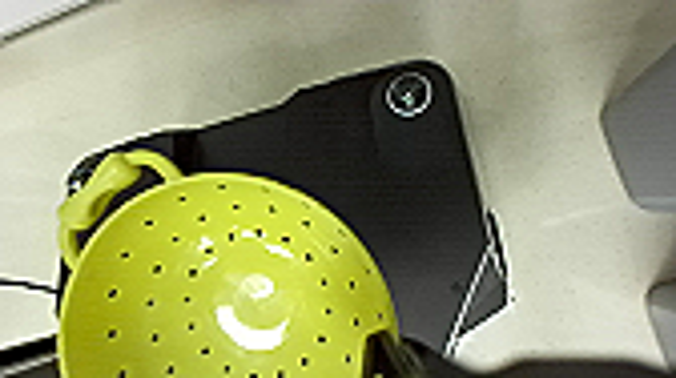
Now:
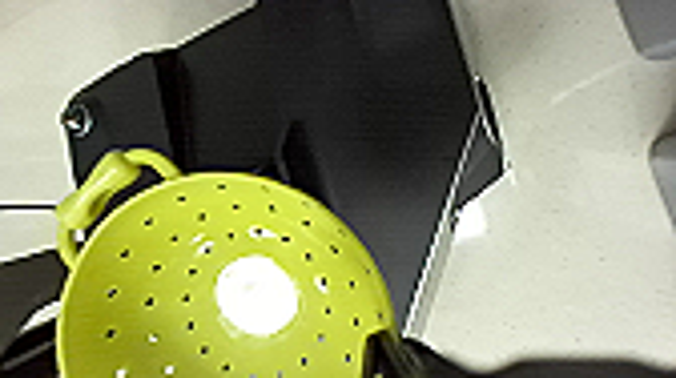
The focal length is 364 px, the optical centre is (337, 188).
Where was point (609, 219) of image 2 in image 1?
hidden
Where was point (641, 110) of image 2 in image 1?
[636, 254]
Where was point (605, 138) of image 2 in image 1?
[602, 277]
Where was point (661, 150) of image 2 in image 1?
[658, 299]
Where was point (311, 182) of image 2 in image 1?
hidden
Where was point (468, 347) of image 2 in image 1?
out of view
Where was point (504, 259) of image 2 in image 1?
out of view
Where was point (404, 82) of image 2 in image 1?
[417, 203]
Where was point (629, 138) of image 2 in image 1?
[626, 281]
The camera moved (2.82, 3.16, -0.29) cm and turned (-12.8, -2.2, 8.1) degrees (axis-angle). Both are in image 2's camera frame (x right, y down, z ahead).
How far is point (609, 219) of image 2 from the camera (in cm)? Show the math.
Match in image 1: hidden, so can't triangulate
Depth ≈ 62.6 cm
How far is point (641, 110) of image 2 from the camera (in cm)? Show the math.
Match in image 1: (636, 254)
Lens distortion: small
Corrected for the turn = (636, 254) rotated by (12.8, 2.2, -8.1) degrees = (660, 128)
Parallax in x = 660 − 641 = 19 px
Pixels from centre = 660 − 337 = 323 px
Depth = (focal length × move right − pixels from centre × move ahead) ÷ parallax = (364 × 2.82 − 323 × (-0.29)) ÷ 19 = (1026.48 − (-93.67)) ÷ 19 = 1120.15 ÷ 19 = 59.0 cm
